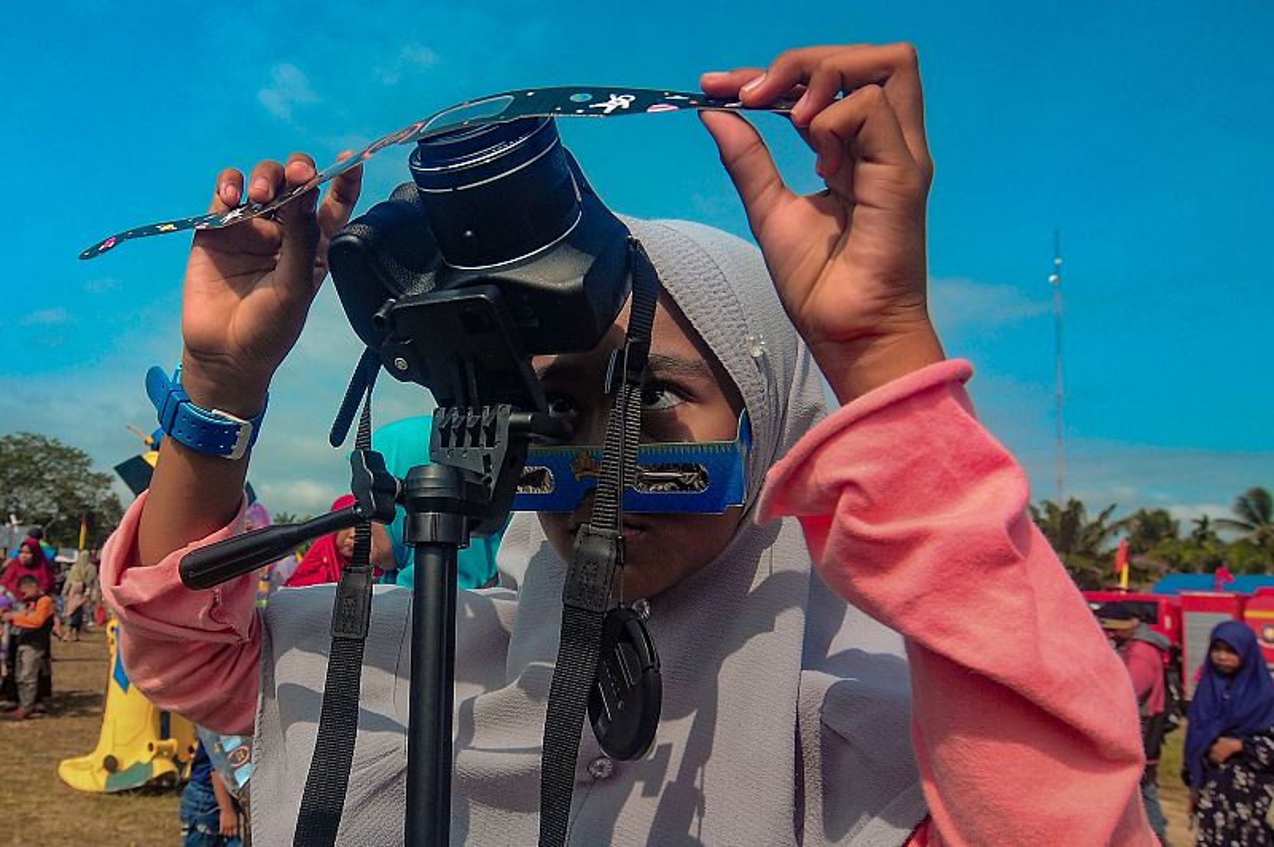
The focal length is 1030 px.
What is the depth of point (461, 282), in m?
0.956
